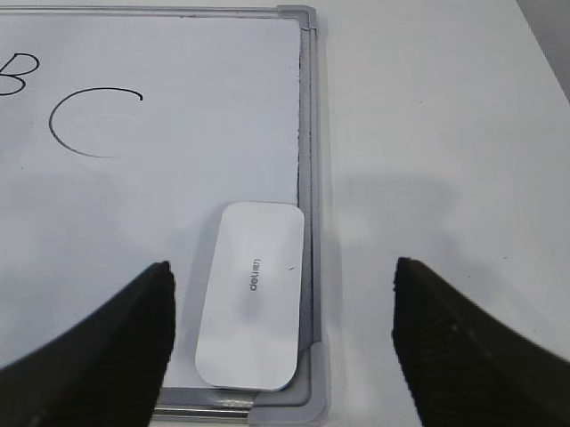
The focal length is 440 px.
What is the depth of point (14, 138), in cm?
40.2
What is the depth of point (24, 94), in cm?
43.6
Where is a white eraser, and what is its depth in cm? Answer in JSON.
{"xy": [254, 294], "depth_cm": 27.7}
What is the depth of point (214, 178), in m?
0.373
